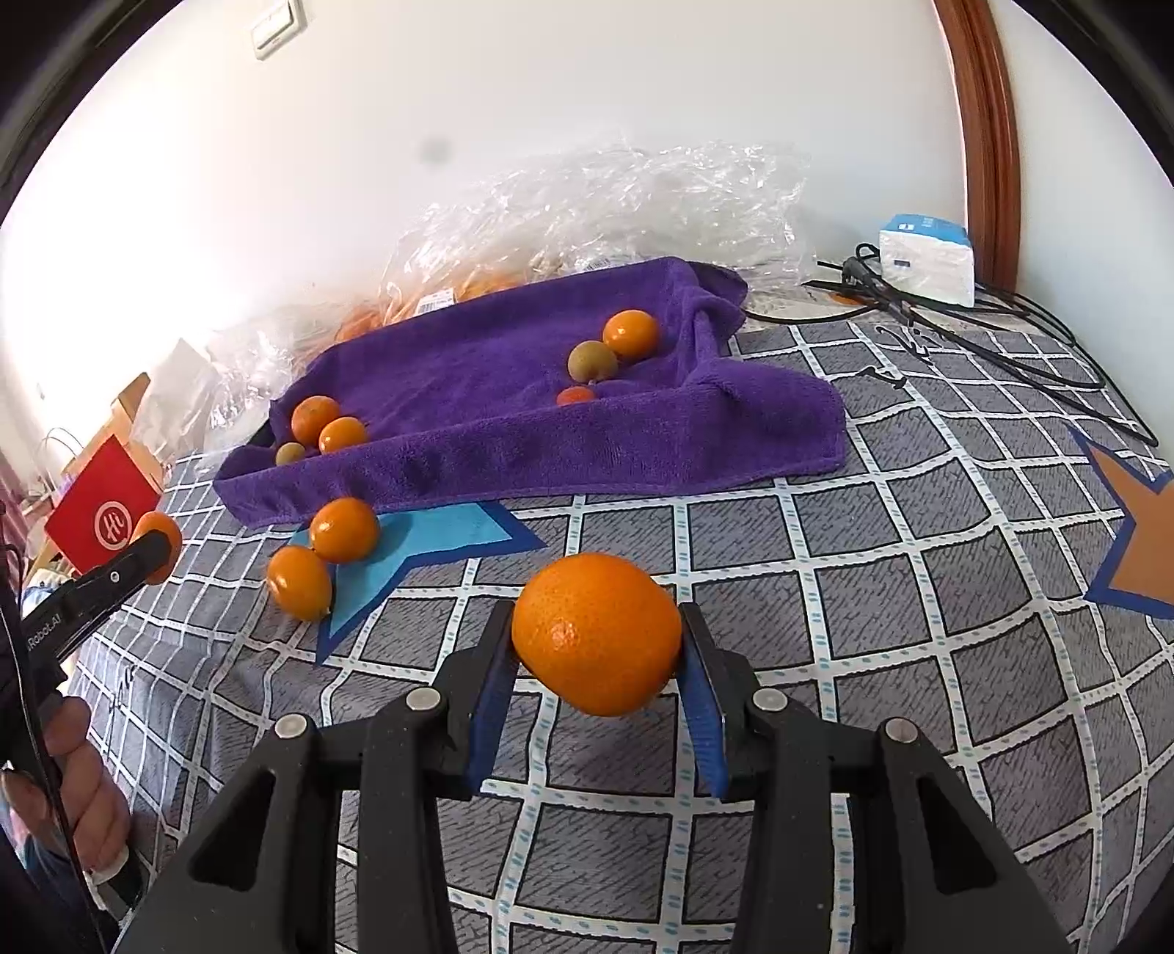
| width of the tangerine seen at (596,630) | 3.9 cm. |
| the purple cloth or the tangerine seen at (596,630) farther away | The purple cloth. |
